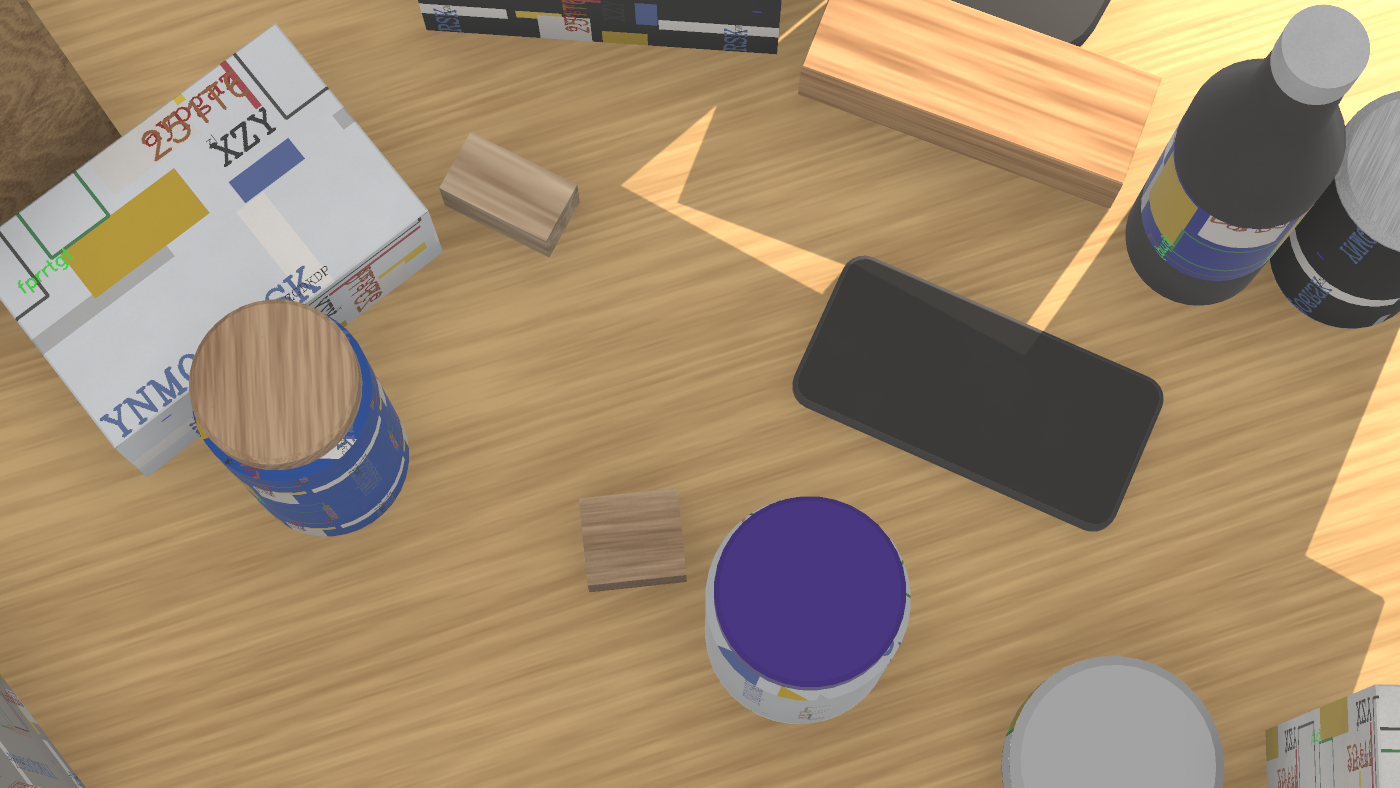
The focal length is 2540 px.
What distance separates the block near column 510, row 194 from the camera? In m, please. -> About 1.062 metres
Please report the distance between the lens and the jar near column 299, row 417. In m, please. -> About 0.914 metres
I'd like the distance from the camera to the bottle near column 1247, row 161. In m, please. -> About 0.923 metres
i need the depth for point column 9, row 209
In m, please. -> About 1.034 metres
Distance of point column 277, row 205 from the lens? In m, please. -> About 1.022 metres
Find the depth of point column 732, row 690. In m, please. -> About 1.014 metres
